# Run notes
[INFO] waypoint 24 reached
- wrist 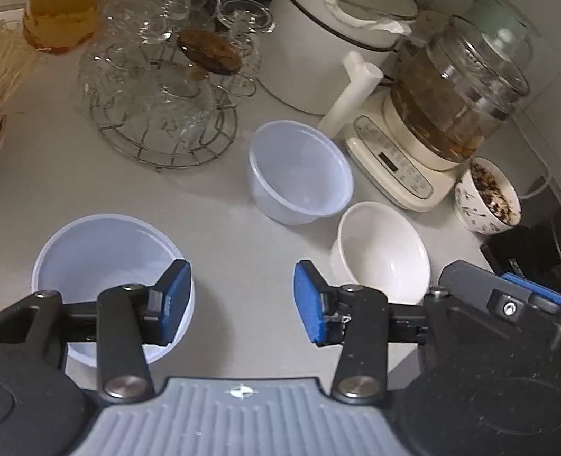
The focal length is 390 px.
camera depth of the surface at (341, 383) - 0.066 m
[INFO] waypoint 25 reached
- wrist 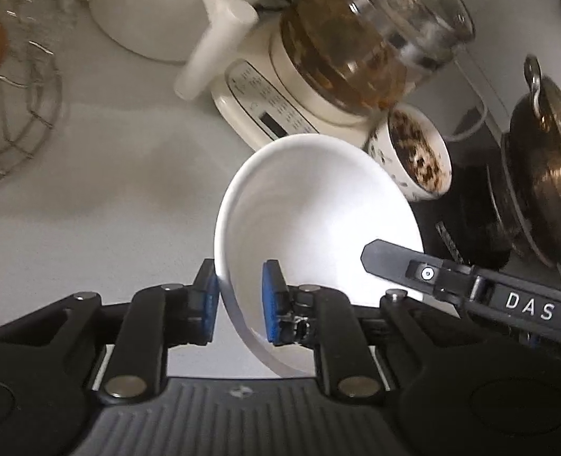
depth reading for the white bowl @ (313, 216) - 0.203 m
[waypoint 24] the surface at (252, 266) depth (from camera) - 0.379 m
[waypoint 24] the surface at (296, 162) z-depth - 0.455 m
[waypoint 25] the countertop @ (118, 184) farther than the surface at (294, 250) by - 0.101 m
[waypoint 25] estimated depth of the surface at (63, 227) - 0.269 m
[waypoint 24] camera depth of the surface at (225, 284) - 0.359 m
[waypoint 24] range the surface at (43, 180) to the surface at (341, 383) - 0.348 m
